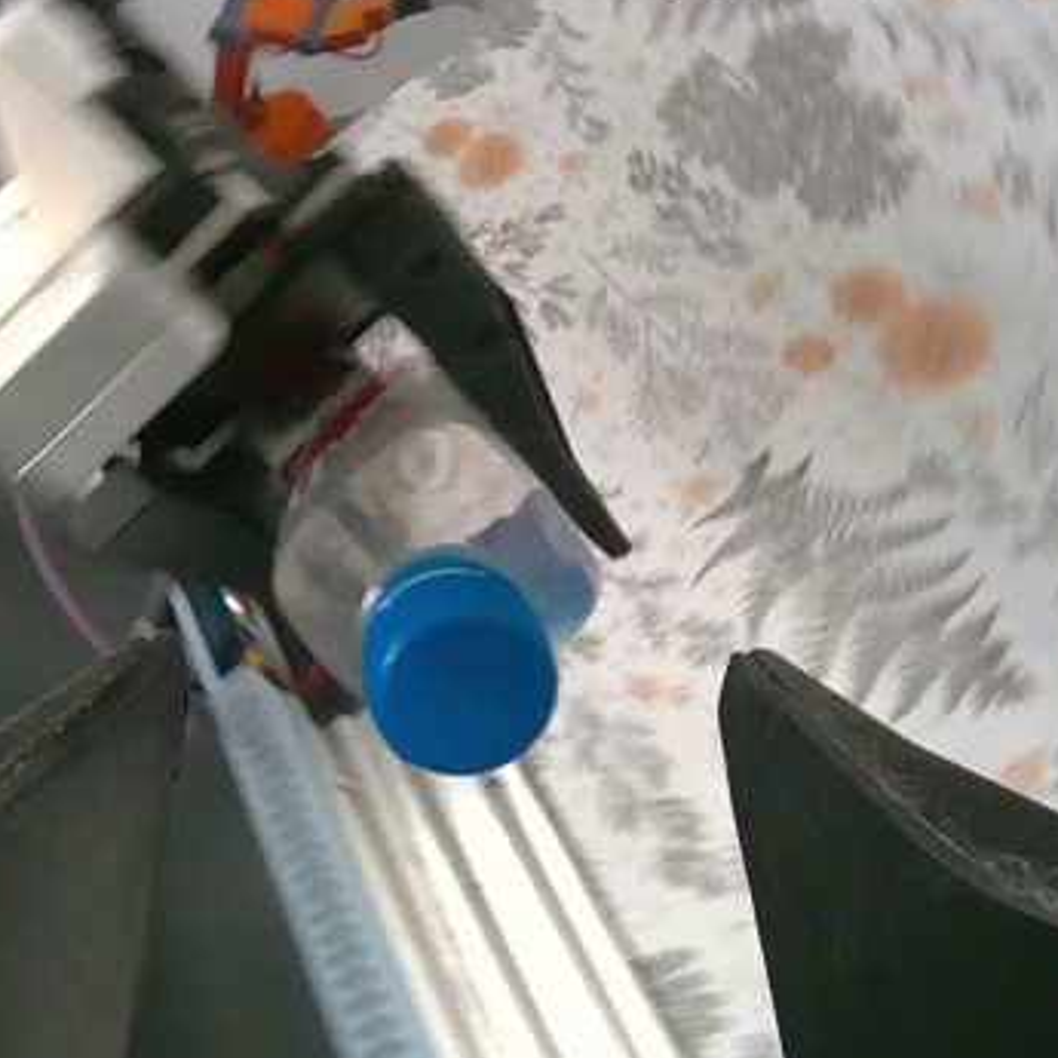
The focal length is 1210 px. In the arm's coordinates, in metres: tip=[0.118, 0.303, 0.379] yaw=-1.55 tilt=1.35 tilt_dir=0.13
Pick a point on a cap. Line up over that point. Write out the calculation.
Cap: at (461, 667)
Going straight down, the gripper lands at: (890, 965)
Gap right in the image ≈ -0.014 m
Gap up in the image ≈ 0.011 m
Image right, in the arm's axes = (cos(yaw), sin(yaw)) = (cos(-1.55), sin(-1.55)) = (0.021, -1.000)
Image up, in the arm's axes = (-sin(yaw), cos(yaw)) = (1.000, 0.021)
Move = gap right × image right + gap up × image up = -0.014 × (0.021, -1.000) + 0.011 × (1.000, 0.021) = (0.011, 0.014) m
Goal = tip + move = (0.118, 0.303) + (0.011, 0.014) = (0.129, 0.317) m
Length of the move = √(0.011² + 0.014²) = 0.018 m
Lined up before the move (within 0.02 m)? 0.018 < 0.02, so yes
